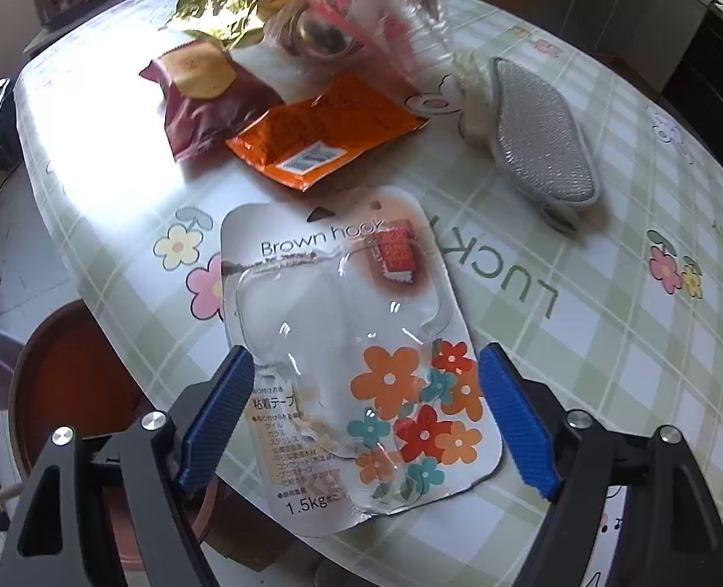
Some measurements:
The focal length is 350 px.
camera to the tabletop @ (623,259) distance pls
Answer in centimeters. Leave out the unit. 19.3
Which is farther out, point (544,17) or the hook package @ (367,350)? point (544,17)
Please report the distance between the lens and point (329,42). Answer in centimeters. Leave out the unit. 19.4
As seen in the photo, which lies farther from the camera: point (560,166) or point (396,421)? point (560,166)
distance from camera to point (505,215) (centimeters)? Leave out the unit. 19.8
Who's farther from the camera here, point (438,102) or point (119,354)? point (438,102)
From the tabletop @ (623,259), how far is point (119,354) (centimeters)? Leave out the unit. 32.0
